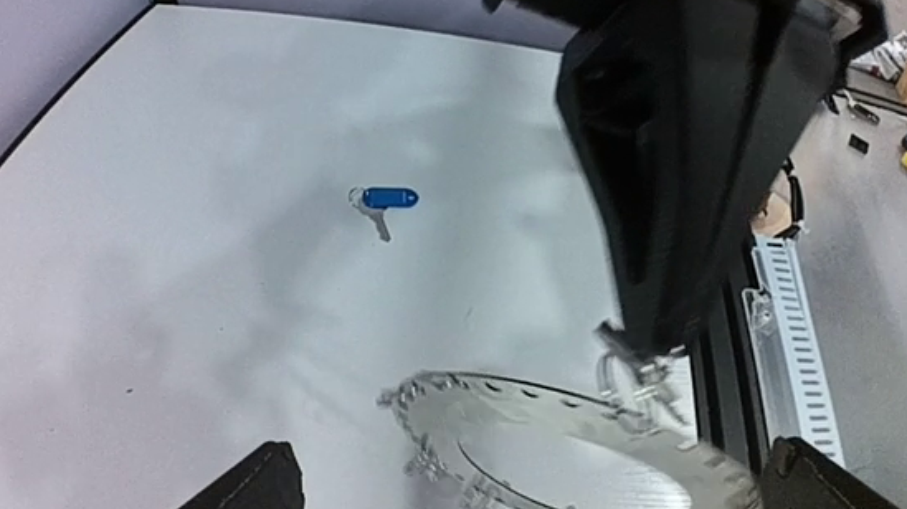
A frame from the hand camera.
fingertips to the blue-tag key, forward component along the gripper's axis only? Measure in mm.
Approx. 379 millimetres.
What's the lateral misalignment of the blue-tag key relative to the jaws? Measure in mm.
125 millimetres to the left.
